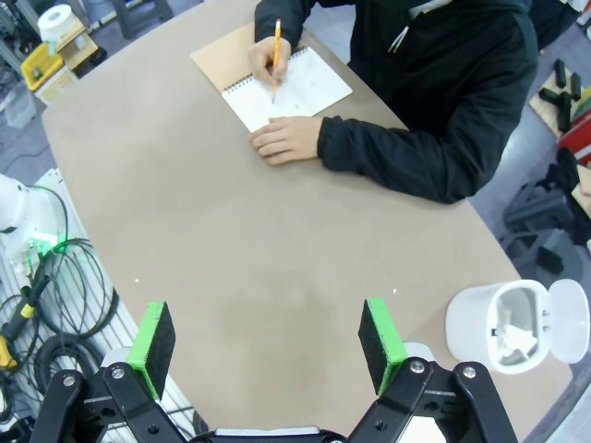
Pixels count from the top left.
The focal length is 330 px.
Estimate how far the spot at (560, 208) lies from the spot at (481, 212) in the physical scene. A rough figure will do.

44 cm

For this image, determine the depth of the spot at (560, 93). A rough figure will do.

160 cm

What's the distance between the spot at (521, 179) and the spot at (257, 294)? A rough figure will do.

171 cm

